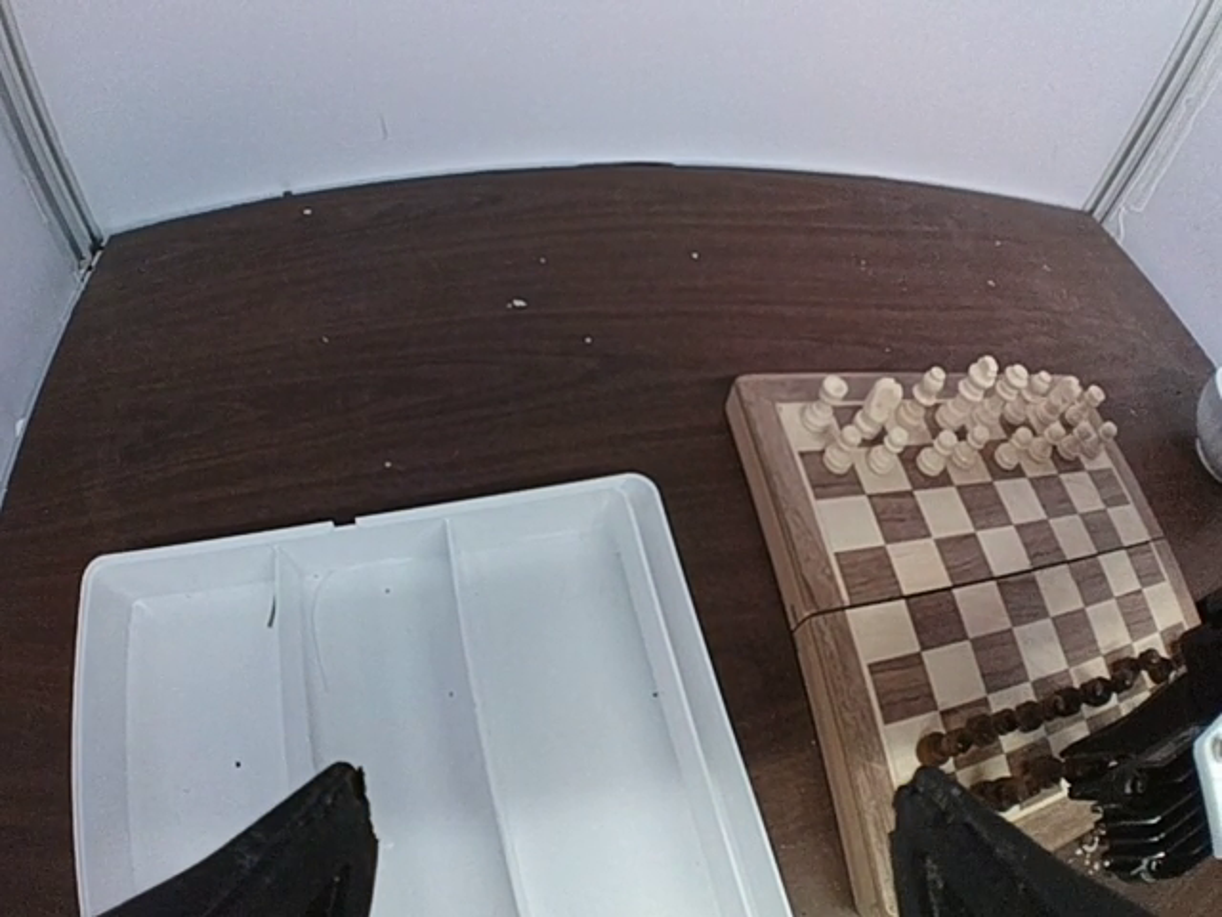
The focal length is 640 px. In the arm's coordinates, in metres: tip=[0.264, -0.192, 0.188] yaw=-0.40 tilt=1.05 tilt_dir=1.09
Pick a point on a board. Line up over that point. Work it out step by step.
Board: pixel (951, 597)
Spot straight below the gripper: (577, 849)
Error right in the image: about 0.180 m
Error up in the image: about 0.110 m
Image right, in the arm's axes = (cos(yaw), sin(yaw)) = (cos(-0.40), sin(-0.40)) = (0.921, -0.389)
Image up, in the arm's axes = (-sin(yaw), cos(yaw)) = (0.389, 0.921)
Move = error right * image right + error up * image up = 0.180 * (0.921, -0.389) + 0.110 * (0.389, 0.921) = (0.209, 0.031) m
Goal = tip + move = (0.264, -0.192) + (0.209, 0.031) = (0.473, -0.161) m
Length of the move = sqrt(0.209^2 + 0.031^2) = 0.211 m
Lined up already (within 0.02 m)? 0.211 >= 0.02, so no
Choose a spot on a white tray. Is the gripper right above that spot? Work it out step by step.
White tray: pixel (499, 654)
Spot straight below the gripper: (577, 849)
Error right in the image: about -0.038 m
Error up in the image: about 0.084 m
Image right, in the arm's axes = (cos(yaw), sin(yaw)) = (cos(-0.40), sin(-0.40)) = (0.921, -0.389)
Image up, in the arm's axes = (-sin(yaw), cos(yaw)) = (0.389, 0.921)
Move = error right * image right + error up * image up = -0.038 * (0.921, -0.389) + 0.084 * (0.389, 0.921) = (-0.002, 0.092) m
Goal = tip + move = (0.264, -0.192) + (-0.002, 0.092) = (0.262, -0.100) m
Length of the move = sqrt((-0.002)^2 + 0.092^2) = 0.092 m
Lined up (within 0.02 m)? 0.092 >= 0.02, so no
